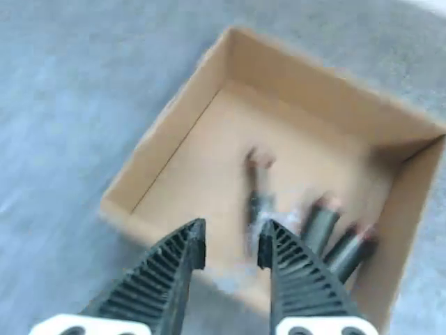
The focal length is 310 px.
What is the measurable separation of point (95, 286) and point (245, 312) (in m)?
0.09

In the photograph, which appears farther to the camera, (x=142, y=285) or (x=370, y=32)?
(x=370, y=32)

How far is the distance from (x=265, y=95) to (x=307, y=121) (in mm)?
38

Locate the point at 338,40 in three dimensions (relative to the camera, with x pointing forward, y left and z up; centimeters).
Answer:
(26.8, -9.1, 10.8)

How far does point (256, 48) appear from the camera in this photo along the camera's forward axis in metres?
0.21

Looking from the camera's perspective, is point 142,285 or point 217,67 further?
point 217,67

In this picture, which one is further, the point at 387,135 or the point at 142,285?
the point at 387,135

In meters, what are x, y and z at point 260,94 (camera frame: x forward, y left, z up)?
(0.242, -0.022, 0.057)

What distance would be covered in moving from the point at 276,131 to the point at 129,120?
0.11 m

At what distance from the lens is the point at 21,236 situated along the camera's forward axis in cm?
19.5

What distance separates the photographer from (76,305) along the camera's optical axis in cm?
18.5

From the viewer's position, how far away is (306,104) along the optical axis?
235mm

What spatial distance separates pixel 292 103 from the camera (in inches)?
9.45

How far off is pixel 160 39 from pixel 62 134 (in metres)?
0.11

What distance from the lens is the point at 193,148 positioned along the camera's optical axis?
0.22m

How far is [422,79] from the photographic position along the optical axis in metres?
0.26

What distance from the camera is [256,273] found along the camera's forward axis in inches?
7.73
